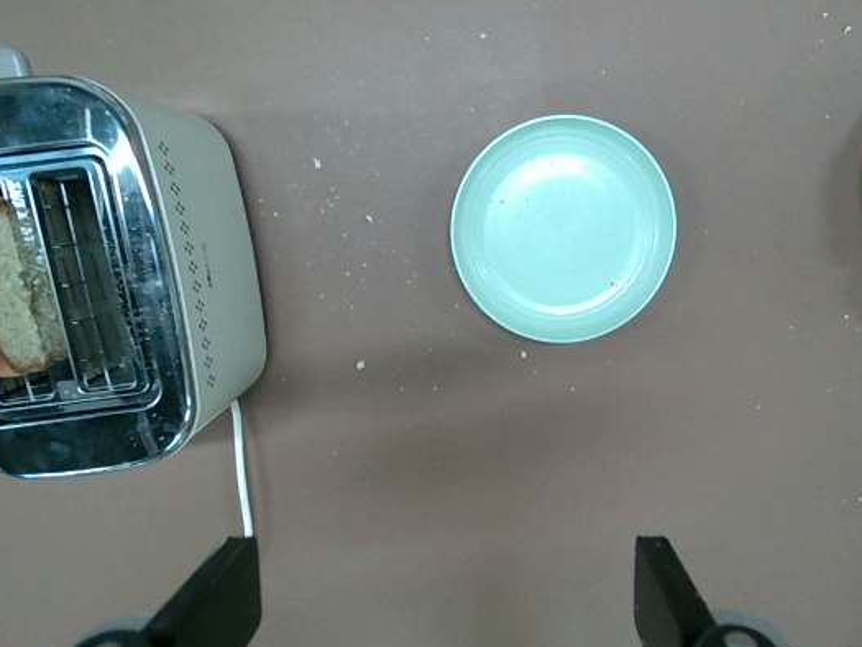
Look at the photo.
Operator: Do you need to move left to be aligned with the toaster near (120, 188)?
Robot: Yes.
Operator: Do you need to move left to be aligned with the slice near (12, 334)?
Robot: Yes.
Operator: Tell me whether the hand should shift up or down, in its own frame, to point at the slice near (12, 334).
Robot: up
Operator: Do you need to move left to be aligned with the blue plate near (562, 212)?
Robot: No.
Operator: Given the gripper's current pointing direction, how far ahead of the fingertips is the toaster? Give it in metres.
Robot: 0.225
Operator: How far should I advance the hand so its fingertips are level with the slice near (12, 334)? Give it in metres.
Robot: 0.204
